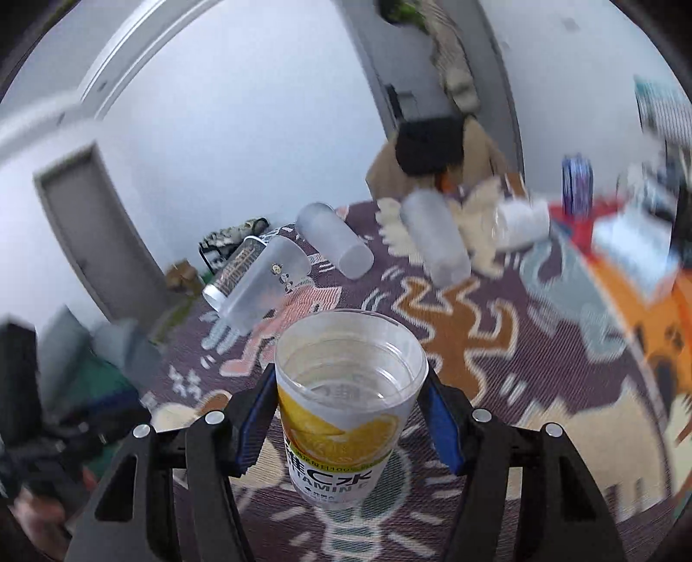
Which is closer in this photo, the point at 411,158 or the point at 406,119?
the point at 411,158

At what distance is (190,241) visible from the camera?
2163 millimetres

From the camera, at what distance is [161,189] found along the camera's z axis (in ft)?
5.96

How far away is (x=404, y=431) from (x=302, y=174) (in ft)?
5.88

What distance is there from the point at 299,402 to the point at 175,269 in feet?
9.53

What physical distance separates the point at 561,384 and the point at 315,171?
5.898 feet

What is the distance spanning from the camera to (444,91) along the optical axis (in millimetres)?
1133

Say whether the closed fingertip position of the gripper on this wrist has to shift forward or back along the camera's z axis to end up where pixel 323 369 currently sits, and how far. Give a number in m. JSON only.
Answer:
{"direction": "back", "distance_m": 0.025}

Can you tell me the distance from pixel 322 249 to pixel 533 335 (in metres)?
0.33

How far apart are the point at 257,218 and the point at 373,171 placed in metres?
1.23

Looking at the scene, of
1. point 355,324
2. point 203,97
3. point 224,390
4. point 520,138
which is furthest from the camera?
point 203,97

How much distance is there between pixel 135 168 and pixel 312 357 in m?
2.77

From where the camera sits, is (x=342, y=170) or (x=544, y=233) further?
(x=342, y=170)

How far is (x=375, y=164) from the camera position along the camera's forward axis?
0.99 metres

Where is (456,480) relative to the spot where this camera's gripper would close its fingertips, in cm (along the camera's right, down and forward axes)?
(8.0, 10.0, 2.0)

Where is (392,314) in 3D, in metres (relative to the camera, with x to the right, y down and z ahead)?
(0.056, 0.022, 0.312)

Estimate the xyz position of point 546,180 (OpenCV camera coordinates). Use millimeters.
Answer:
(1162, -669, 1103)

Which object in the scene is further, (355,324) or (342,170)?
(342,170)

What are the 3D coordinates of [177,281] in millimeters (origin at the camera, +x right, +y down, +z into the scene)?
(-1703, -149, 2293)

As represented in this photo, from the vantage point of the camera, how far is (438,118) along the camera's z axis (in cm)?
77.0

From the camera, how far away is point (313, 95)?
1311 mm

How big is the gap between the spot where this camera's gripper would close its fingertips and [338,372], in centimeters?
2.7

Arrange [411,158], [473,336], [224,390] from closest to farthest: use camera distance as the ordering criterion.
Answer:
[473,336]
[224,390]
[411,158]

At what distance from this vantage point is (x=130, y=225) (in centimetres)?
191.7

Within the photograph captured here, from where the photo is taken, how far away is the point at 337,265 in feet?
1.27

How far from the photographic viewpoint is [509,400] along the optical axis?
0.18 metres

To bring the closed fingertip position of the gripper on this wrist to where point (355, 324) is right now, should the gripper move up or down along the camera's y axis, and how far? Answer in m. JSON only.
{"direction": "up", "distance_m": 0.024}
